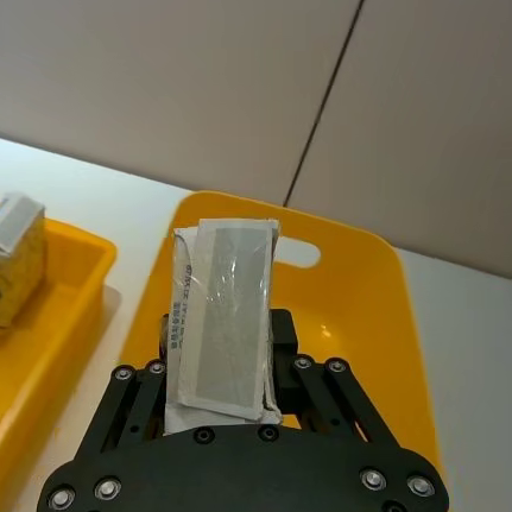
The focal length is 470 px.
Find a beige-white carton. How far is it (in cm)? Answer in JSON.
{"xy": [8, 263], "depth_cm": 34.7}
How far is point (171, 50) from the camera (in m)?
0.498
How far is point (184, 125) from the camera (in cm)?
56.2
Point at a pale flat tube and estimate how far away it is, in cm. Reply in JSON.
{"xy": [225, 310], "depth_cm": 14.7}
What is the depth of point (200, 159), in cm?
59.4
